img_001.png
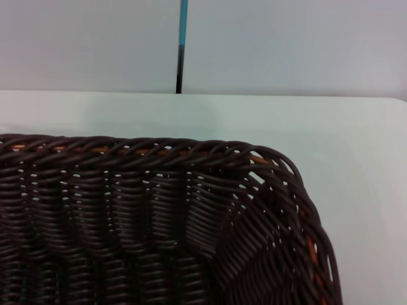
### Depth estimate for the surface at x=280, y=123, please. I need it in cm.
45.6

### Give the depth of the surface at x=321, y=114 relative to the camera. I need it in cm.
46.6

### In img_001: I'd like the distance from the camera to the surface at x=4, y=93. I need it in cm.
45.9

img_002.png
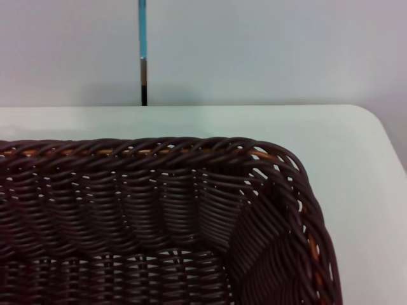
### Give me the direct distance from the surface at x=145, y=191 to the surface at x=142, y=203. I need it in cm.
1.5

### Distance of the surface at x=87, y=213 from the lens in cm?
34.3

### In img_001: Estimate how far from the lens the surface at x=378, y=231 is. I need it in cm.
38.6

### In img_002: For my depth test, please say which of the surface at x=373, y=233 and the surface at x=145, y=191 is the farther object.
surface at x=373, y=233

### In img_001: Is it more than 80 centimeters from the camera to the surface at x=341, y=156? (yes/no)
no

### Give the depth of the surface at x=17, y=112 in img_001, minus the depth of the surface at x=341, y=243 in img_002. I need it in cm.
5.9

